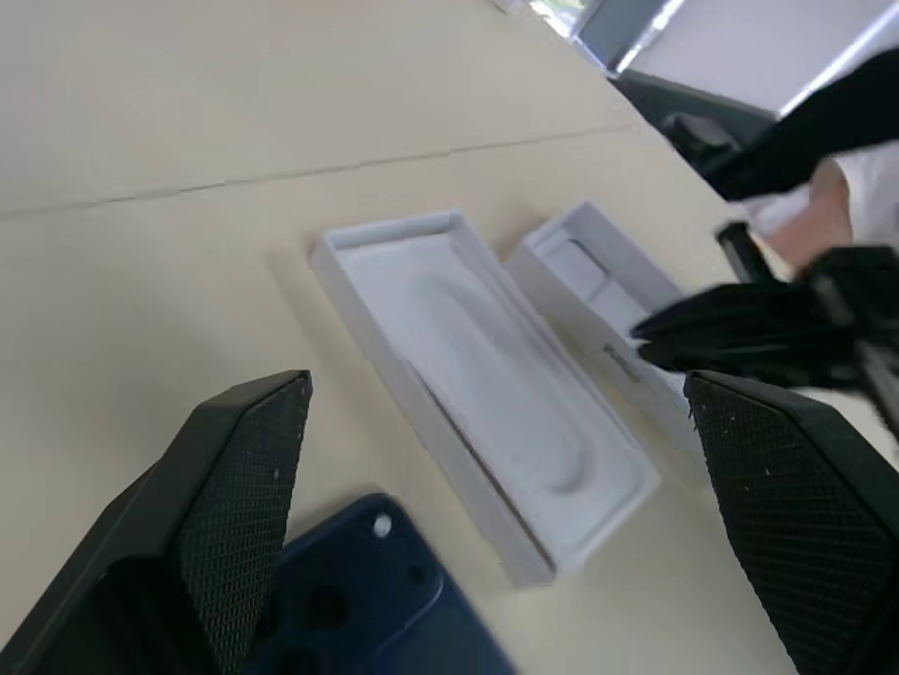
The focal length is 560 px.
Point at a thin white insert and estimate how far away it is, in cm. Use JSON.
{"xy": [490, 380], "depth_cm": 26.9}
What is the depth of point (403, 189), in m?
0.322
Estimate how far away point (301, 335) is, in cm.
23.3
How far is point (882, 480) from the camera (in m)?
0.063
